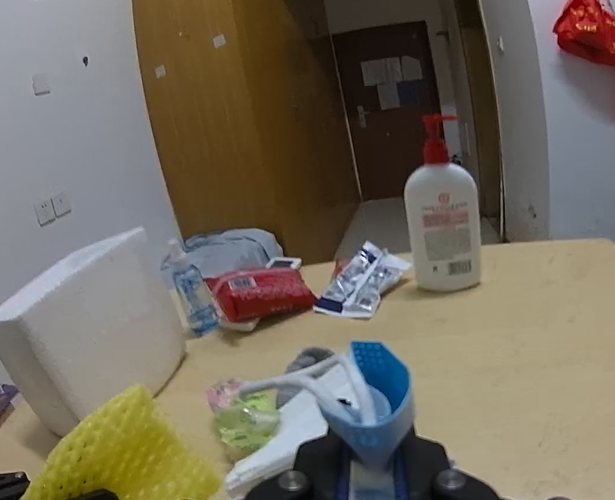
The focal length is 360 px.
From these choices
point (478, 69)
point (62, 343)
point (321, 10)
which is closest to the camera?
point (62, 343)

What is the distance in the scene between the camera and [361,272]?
0.447 meters

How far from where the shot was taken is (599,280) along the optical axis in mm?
328

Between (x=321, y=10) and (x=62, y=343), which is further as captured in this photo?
(x=321, y=10)

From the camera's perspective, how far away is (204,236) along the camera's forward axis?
1.900 metres

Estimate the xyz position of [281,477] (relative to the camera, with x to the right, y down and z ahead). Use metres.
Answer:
(-0.008, 0.053, 0.073)

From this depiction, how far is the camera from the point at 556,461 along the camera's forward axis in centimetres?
15.6

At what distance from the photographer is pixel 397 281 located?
0.448m

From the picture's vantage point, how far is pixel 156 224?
69.02 inches

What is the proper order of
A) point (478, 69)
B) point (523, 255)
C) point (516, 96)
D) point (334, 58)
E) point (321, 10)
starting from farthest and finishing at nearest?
point (334, 58) > point (321, 10) > point (478, 69) > point (516, 96) > point (523, 255)

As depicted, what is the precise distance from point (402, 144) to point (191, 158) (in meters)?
2.729

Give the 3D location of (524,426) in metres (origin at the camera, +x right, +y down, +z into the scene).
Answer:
(0.147, 0.118, 0.193)

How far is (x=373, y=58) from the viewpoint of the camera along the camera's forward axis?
11.791 ft

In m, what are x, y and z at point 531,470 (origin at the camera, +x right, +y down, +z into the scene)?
(0.135, 0.132, 0.159)

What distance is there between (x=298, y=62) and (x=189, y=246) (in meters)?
1.518

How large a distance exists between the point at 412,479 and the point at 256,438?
17.9 centimetres

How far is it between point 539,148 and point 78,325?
1.693 meters

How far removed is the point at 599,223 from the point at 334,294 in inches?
59.49

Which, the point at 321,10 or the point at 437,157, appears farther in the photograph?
the point at 321,10

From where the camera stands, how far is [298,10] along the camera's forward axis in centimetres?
248.4

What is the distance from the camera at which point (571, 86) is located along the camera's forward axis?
1.094 metres

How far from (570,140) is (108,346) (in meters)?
1.641

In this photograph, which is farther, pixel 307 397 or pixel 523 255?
pixel 523 255
